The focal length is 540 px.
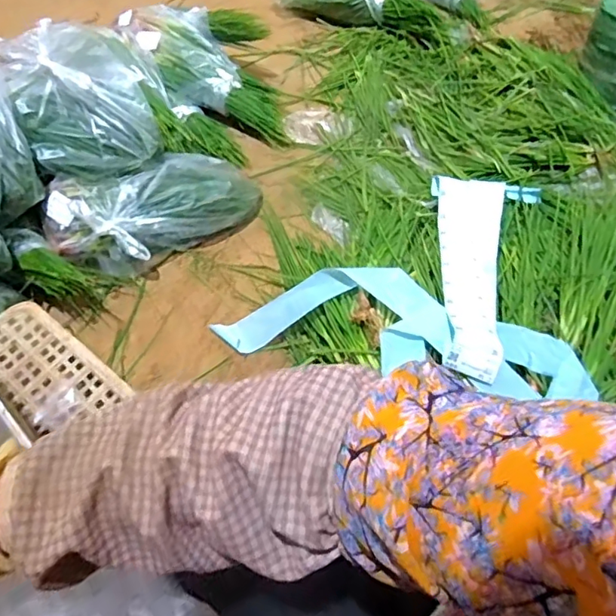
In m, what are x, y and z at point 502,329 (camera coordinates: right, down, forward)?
(0.298, 0.029, 0.833)

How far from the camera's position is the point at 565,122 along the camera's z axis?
1.188m

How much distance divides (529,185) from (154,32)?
3.345ft

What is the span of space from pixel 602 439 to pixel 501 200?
97.4 centimetres

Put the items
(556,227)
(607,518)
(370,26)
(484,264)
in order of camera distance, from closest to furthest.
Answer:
1. (607,518)
2. (484,264)
3. (556,227)
4. (370,26)

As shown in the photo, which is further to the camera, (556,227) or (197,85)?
(197,85)

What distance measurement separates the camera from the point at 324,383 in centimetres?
29.9

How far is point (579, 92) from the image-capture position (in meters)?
1.258

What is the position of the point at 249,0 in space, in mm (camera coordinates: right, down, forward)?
(-191, -1012, 1643)

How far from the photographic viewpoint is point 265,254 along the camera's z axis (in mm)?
1139

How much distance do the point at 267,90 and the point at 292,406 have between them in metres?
1.246

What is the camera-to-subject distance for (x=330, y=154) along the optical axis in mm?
1273

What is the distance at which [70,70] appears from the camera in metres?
1.028

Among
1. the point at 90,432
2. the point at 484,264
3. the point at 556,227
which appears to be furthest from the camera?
the point at 556,227

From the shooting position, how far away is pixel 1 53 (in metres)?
1.052

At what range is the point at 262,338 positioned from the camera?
1.015 meters

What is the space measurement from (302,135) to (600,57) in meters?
0.756

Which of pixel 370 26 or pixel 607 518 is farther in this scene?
pixel 370 26

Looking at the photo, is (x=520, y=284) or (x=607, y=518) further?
(x=520, y=284)

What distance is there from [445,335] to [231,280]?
0.470 meters

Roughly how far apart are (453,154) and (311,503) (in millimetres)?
1091

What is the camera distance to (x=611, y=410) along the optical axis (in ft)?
0.688

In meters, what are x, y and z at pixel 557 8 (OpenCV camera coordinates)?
(0.783, -0.937, 1.568)
